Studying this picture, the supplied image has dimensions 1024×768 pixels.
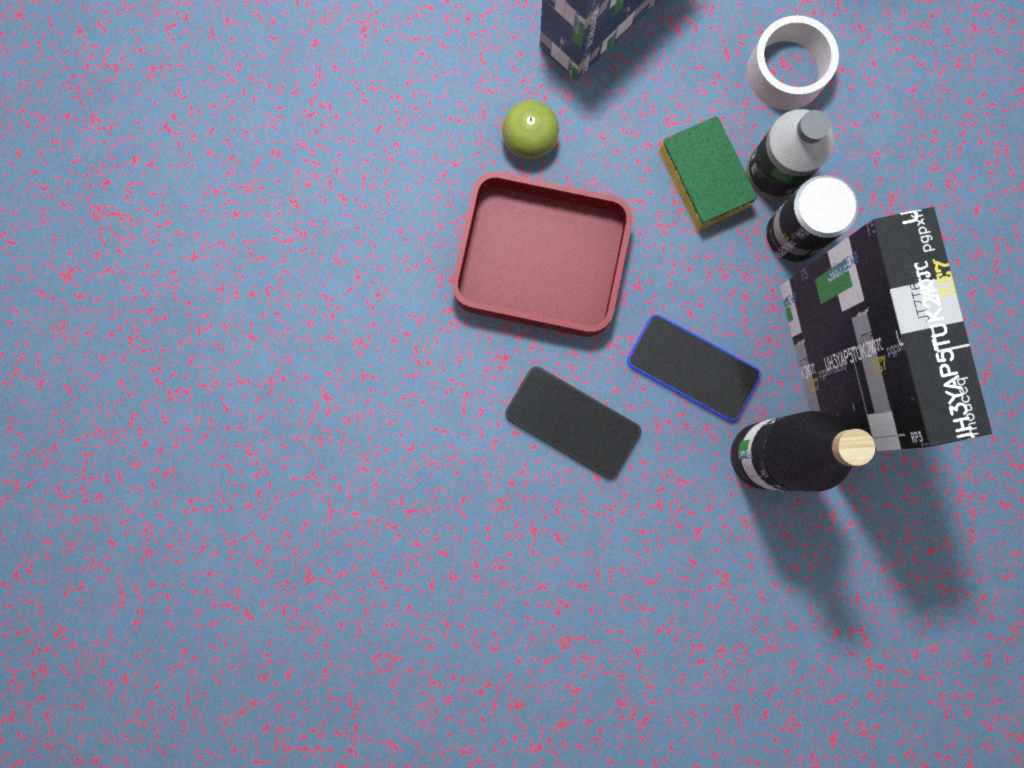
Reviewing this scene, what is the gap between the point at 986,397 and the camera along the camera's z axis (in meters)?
1.112

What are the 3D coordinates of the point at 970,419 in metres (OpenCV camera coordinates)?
(0.382, 0.030, 0.816)

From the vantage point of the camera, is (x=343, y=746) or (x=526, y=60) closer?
(x=343, y=746)

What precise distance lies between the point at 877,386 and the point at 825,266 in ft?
0.455

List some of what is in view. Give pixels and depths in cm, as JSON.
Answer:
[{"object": "sponge", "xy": [707, 173], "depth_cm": 109.9}, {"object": "phone", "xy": [573, 422], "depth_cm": 110.2}]

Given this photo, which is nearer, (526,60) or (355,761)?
(355,761)

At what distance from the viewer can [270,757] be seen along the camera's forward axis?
1.076 m

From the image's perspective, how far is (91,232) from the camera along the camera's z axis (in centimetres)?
113.2

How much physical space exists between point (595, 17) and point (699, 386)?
16.22 inches

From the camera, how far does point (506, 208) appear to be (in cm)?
113.1

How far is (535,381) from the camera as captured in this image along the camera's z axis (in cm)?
110.6

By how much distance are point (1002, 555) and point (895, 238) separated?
1.532 feet

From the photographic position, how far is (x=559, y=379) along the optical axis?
1.107 meters

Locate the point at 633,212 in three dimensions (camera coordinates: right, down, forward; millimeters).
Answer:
(140, -198, 1133)

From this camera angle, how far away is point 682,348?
110.9cm

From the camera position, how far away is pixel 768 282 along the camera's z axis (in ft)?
3.690

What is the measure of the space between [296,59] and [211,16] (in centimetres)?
11.4
